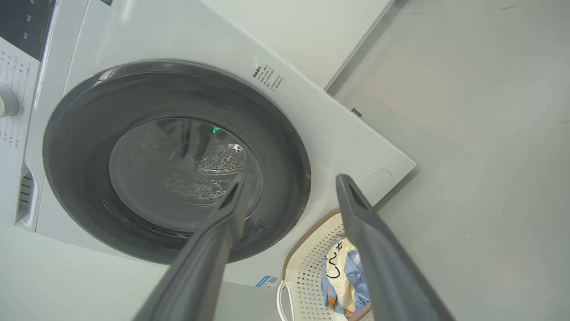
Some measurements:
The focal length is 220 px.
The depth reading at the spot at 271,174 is 416 millimeters.
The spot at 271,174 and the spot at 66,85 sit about 336 millimeters from each other.
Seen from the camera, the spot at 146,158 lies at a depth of 407 millimeters.
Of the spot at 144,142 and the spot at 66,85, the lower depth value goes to the spot at 66,85.
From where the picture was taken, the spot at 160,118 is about 342 millimeters away.
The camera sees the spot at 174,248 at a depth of 482 millimeters.
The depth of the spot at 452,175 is 466 millimeters.
